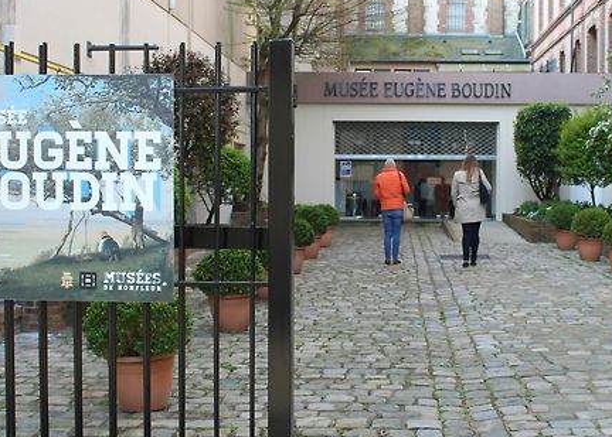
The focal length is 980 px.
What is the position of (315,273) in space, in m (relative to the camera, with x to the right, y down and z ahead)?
(0.14, 0.86, 15.13)

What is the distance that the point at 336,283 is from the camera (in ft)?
45.7

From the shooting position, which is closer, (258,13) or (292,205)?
(292,205)

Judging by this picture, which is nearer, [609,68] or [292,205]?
[292,205]

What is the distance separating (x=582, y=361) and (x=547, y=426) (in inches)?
86.2

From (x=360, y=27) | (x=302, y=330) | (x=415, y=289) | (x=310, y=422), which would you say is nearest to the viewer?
(x=310, y=422)

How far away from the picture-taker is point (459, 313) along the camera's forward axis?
11.1 meters

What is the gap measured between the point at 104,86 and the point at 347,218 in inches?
995

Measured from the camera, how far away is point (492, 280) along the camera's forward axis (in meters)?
13.9

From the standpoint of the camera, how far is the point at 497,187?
2847cm

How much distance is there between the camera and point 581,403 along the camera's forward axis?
6.74 metres

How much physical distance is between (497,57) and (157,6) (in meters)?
34.5

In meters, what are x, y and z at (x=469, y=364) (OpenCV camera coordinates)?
(1.41, 1.26, 8.33)

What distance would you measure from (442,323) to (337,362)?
239 cm

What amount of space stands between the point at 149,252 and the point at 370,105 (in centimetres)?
2454

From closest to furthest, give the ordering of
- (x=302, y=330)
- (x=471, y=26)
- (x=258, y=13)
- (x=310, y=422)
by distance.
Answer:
(x=310, y=422), (x=302, y=330), (x=258, y=13), (x=471, y=26)

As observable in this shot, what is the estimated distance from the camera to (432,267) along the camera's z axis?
15.9 m

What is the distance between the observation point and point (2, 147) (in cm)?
460

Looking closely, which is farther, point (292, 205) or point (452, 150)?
point (452, 150)

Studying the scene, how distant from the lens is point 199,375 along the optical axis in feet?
25.9

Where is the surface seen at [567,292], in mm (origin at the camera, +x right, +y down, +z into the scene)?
(3413, 961, 12605)

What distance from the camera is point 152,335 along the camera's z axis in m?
6.66

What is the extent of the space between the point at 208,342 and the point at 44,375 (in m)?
4.60
